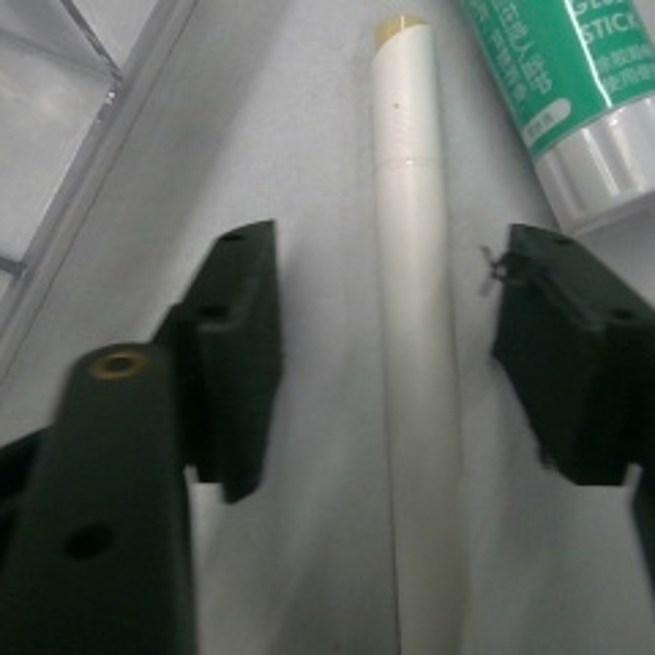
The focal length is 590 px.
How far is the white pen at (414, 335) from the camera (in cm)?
10.4
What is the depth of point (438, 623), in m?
0.10
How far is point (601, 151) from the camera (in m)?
0.09
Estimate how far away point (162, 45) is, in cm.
11.7
